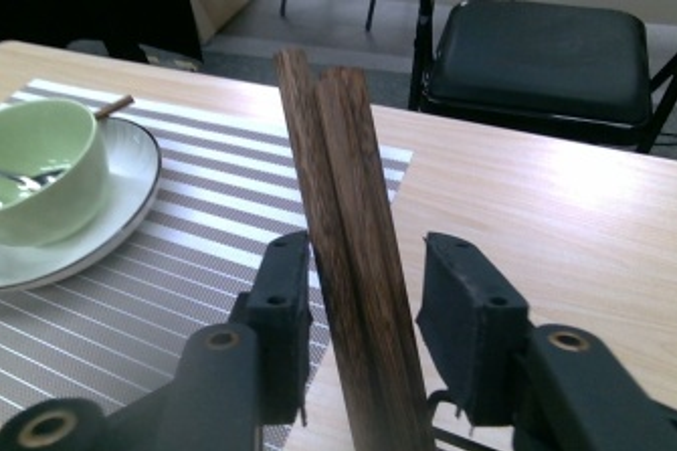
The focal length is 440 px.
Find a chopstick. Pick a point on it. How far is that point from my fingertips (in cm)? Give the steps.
Where the fingertips would meet: at (363, 266), depth ≈ 11.2 cm
Chopstick: at (342, 191), depth ≈ 9.1 cm
Ahead = object depth - fingertip depth = 9.1 - 11.2 = -2.1 cm
Right of the fingertips ≈ -0.6 cm
Down from the fingertips ≈ -1.7 cm
Distance = √(ahead² + right² + down²) = √((-2.1)² + (-0.6)² + (-1.7)²) = 2.8 cm
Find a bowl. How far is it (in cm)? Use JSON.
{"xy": [35, 136], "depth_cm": 35.3}
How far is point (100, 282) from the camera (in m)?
0.319
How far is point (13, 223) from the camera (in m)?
0.283
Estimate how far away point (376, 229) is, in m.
0.090
